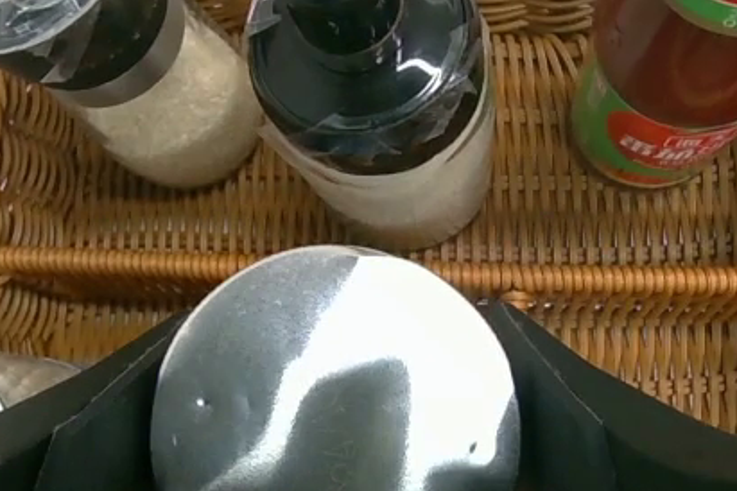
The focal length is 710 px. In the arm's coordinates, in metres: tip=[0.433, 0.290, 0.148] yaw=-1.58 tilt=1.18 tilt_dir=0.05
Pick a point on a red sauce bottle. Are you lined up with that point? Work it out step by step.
Red sauce bottle: pixel (698, 11)
Spot straight below the gripper: (347, 323)
Offset right in the picture ≈ 0.073 m
Offset up in the picture ≈ 0.057 m
Picture right, in the arm's axes = (cos(yaw), sin(yaw)) = (cos(-1.58), sin(-1.58)) = (-0.009, -1.000)
Picture up, in the arm's axes = (-sin(yaw), cos(yaw)) = (1.000, -0.009)
Move = offset right * picture right + offset up * picture up = 0.073 * (-0.009, -1.000) + 0.057 * (1.000, -0.009) = (0.056, -0.074) m
New position = tip + move = (0.433, 0.290) + (0.056, -0.074) = (0.489, 0.216) m
Length of the move = sqrt(0.056^2 + (-0.074)^2) = 0.093 m
Lined up (within 0.02 m)? 0.093 >= 0.02, so no
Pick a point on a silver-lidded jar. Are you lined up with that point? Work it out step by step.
Silver-lidded jar: pixel (336, 475)
Spot straight below the gripper: (347, 323)
Offset right in the picture ≈ 0.006 m
Offset up in the picture ≈ -0.029 m
Picture right, in the arm's axes = (cos(yaw), sin(yaw)) = (cos(-1.58), sin(-1.58)) = (-0.009, -1.000)
Picture up, in the arm's axes = (-sin(yaw), cos(yaw)) = (1.000, -0.009)
Move = offset right * picture right + offset up * picture up = 0.006 * (-0.009, -1.000) + (-0.029) * (1.000, -0.009) = (-0.029, -0.006) m
New position = tip + move = (0.433, 0.290) + (-0.029, -0.006) = (0.404, 0.284) m
Length of the move = sqrt((-0.029)^2 + (-0.006)^2) = 0.030 m
Lined up (within 0.02 m)? 0.030 >= 0.02, so no
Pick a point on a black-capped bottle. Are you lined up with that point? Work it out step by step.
Black-capped bottle: pixel (372, 63)
Spot straight below the gripper: (347, 323)
Offset right in the picture ≈ 0.007 m
Offset up in the picture ≈ 0.057 m
Picture right, in the arm's axes = (cos(yaw), sin(yaw)) = (cos(-1.58), sin(-1.58)) = (-0.009, -1.000)
Picture up, in the arm's axes = (-sin(yaw), cos(yaw)) = (1.000, -0.009)
Move = offset right * picture right + offset up * picture up = 0.007 * (-0.009, -1.000) + 0.057 * (1.000, -0.009) = (0.057, -0.008) m
New position = tip + move = (0.433, 0.290) + (0.057, -0.008) = (0.490, 0.282) m
Length of the move = sqrt(0.057^2 + (-0.008)^2) = 0.058 m
Lined up (within 0.02 m)? 0.058 >= 0.02, so no
